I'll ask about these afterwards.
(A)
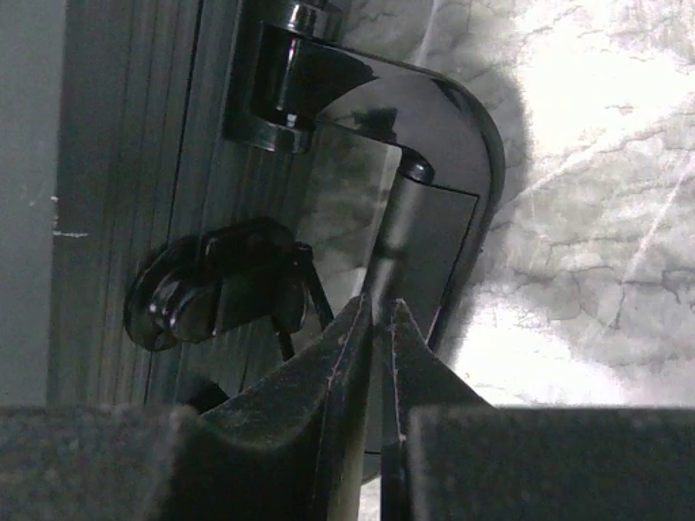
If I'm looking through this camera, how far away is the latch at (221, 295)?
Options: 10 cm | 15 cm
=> 15 cm
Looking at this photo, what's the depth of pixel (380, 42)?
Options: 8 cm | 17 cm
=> 17 cm
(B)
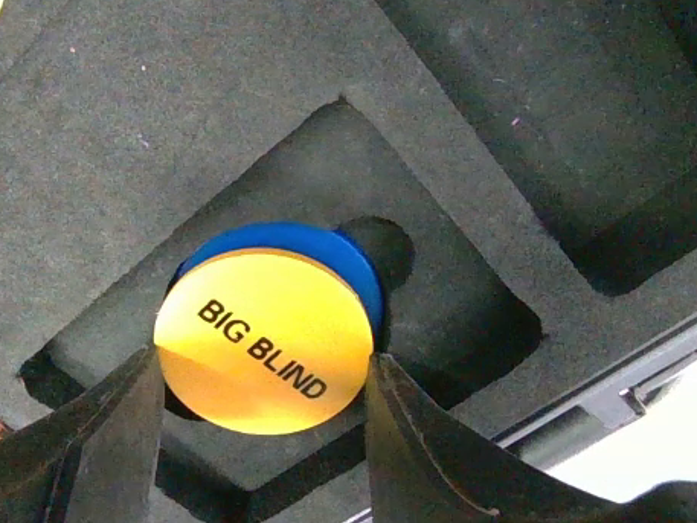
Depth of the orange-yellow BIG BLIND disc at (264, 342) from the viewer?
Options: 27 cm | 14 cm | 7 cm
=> 14 cm
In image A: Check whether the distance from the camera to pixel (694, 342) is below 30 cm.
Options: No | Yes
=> Yes
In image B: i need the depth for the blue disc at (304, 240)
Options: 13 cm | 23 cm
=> 13 cm
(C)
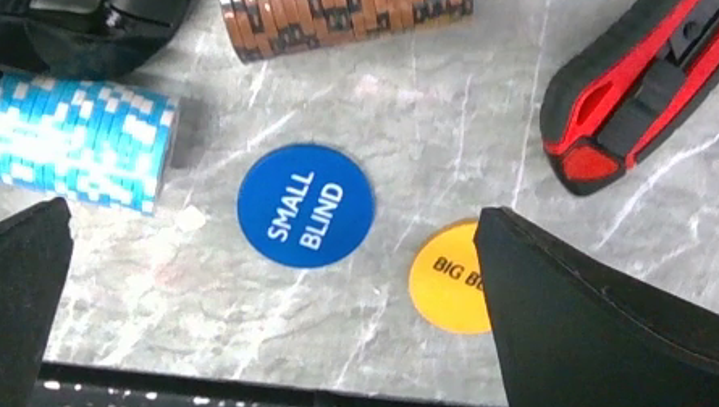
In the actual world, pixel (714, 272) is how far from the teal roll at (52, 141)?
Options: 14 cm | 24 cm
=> 24 cm
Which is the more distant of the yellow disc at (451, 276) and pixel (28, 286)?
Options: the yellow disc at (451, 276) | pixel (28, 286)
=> the yellow disc at (451, 276)
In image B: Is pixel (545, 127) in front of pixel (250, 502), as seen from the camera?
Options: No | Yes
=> Yes
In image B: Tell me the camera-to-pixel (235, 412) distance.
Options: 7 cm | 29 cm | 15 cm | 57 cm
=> 15 cm
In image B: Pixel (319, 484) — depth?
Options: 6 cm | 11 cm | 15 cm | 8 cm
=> 15 cm
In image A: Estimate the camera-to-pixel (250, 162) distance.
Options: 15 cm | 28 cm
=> 15 cm
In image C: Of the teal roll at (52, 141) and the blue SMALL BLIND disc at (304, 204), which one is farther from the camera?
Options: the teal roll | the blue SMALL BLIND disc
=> the blue SMALL BLIND disc
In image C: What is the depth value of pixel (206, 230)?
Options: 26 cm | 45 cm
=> 26 cm
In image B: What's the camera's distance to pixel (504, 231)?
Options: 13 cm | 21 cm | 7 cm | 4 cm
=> 13 cm
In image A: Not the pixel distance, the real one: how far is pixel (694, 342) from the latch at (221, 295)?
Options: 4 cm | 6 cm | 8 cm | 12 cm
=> 12 cm
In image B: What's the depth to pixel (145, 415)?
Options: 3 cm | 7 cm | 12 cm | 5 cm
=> 12 cm
